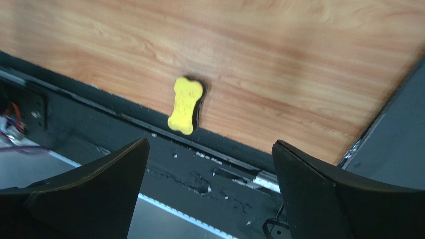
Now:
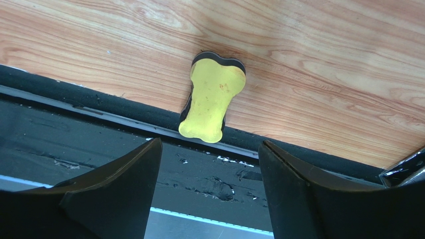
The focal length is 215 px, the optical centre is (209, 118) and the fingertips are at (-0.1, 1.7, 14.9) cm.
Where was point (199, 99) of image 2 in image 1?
[178, 102]
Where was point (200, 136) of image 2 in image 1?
[180, 128]
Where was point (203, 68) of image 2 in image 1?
[180, 82]
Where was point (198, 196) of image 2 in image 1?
[184, 189]
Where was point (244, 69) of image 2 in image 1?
[203, 84]
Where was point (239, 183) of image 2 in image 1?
[213, 179]
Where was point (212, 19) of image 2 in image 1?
[187, 59]
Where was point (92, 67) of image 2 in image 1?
[128, 85]
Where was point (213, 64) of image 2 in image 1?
[185, 80]
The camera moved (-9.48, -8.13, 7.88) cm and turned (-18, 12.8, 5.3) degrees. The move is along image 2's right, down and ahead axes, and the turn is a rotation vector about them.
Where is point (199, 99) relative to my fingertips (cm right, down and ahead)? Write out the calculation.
Same point in image 1: (178, 102)
Lens distortion: small
With the camera's turn undone = (178, 102) rotated by (18, -12.8, -5.3) degrees = (116, 32)
Parallax in x = 116 - 199 = -83 px
Pixels from centre = 116 - 209 = -93 px
Depth = (focal length * move right - pixels from centre * move ahead) / parallax = (215 * (-9.48) - (-93) * 7.88) / (-83) = (-2038.2 - (-732.84)) / (-83) = -1305.36 / (-83) = 15.7 cm
Right of the camera = (x - centre x) * depth / focal length = (199 - 209) * 15.7 / 215 = -0.7 cm
Down from the camera = (y - centre y) * depth / focal length = (99 - 118) * 15.7 / 215 = -1.4 cm
From the fingertips = (right, down, depth) - fingertips = (-0.7, -1.4, 15.7) - (-0.1, 1.7, 14.9) = (-0.6, -3.1, 0.8) cm
Between the fingers? no
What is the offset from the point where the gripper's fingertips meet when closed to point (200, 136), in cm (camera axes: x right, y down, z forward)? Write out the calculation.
Same point in image 1: (180, 128)
Lens distortion: small
With the camera's turn undone = (180, 128) rotated by (18, -12.8, -5.3) degrees = (124, 63)
Parallax in x = 124 - 200 = -76 px
Pixels from centre = 124 - 209 = -85 px
Depth = (focal length * move right - pixels from centre * move ahead) / parallax = (215 * (-9.48) - (-85) * 7.88) / (-76) = (-2038.2 - (-669.8)) / (-76) = -1368.4 / (-76) = 18.0 cm
Right of the camera = (x - centre x) * depth / focal length = (200 - 209) * 18.0 / 215 = -0.8 cm
Down from the camera = (y - centre y) * depth / focal length = (136 - 118) * 18.0 / 215 = 1.5 cm
From the fingertips = (right, down, depth) - fingertips = (-0.8, 1.5, 18.0) - (-0.1, 1.7, 14.9) = (-0.7, -0.2, 3.1) cm
Between the fingers? no
